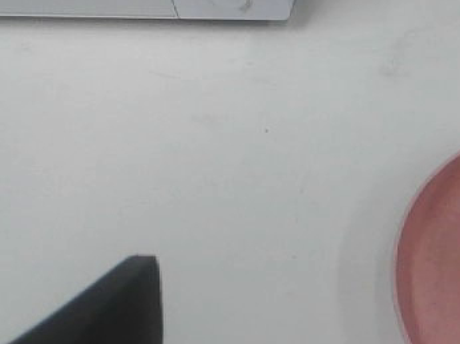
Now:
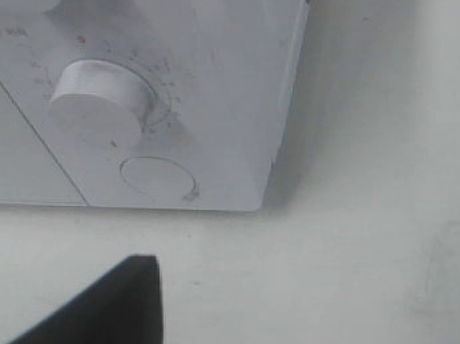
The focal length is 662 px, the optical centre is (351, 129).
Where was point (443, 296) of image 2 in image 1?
[403, 66]
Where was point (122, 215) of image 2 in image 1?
[198, 31]
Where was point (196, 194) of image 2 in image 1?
[248, 6]
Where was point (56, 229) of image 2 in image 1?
[155, 38]
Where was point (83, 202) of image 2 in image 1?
[175, 15]
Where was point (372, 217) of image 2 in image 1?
[360, 29]
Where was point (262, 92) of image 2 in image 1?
out of view
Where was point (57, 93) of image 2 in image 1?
out of view
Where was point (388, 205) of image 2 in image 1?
[371, 23]
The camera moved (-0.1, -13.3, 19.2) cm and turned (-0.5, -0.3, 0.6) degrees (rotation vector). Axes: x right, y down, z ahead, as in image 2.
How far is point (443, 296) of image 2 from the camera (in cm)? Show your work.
Same point in image 1: (403, 66)
Lens distortion: small
Corrected for the turn = (403, 66) rotated by (0.5, 0.3, -0.6) degrees = (406, 60)
Disparity in y = 60 - 296 = -236 px
Pixels from centre = 60 - 129 = -69 px
Depth = (focal length · move down - pixels from centre · move ahead) / disparity = (662 · (-13.3) - (-69) · 19.2) / (-236) = (-8804.6 - (-1324.8)) / (-236) = -7479.8 / (-236) = 31.7 cm
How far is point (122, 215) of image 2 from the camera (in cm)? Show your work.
Same point in image 1: (198, 31)
Lens distortion: small
Corrected for the turn = (198, 31) rotated by (0.5, 0.3, -0.6) degrees = (200, 27)
Disparity in y = 27 - 215 = -188 px
Pixels from centre = 27 - 129 = -102 px
Depth = (focal length · move down - pixels from centre · move ahead) / disparity = (662 · (-13.3) - (-102) · 19.2) / (-188) = (-8804.6 - (-1958.4)) / (-188) = -6846.2 / (-188) = 36.4 cm
